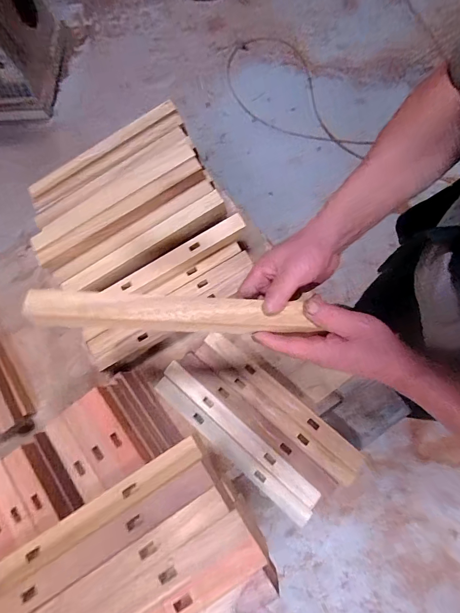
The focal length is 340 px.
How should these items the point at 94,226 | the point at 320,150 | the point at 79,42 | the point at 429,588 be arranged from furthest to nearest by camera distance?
1. the point at 79,42
2. the point at 320,150
3. the point at 429,588
4. the point at 94,226

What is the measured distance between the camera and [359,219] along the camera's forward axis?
37.4 cm

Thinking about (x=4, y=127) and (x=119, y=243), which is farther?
(x=4, y=127)

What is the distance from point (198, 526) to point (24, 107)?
1.949 metres

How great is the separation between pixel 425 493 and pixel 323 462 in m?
0.879

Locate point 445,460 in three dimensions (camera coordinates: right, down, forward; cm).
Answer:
(73.9, 52.8, 115.3)

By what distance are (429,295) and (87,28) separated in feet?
6.684

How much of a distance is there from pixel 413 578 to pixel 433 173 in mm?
1277

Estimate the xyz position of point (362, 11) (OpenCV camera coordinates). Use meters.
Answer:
(0.635, -1.412, 1.609)

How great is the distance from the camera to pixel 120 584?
350 mm

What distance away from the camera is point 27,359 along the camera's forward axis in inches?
26.07

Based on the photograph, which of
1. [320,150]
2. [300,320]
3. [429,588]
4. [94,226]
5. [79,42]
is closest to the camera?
[300,320]

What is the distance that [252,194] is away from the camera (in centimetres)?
143.6

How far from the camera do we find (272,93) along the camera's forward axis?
1.557 meters

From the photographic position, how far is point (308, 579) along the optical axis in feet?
3.714

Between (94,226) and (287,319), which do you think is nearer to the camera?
(287,319)

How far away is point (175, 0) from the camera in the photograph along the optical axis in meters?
1.706

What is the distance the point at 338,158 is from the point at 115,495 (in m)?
1.504

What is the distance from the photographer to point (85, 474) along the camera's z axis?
0.438m

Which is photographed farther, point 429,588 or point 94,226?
point 429,588

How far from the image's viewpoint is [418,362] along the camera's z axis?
33.5cm

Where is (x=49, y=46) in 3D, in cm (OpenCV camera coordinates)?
(-81.7, -117.7, 152.1)

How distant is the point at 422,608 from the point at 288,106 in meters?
1.942
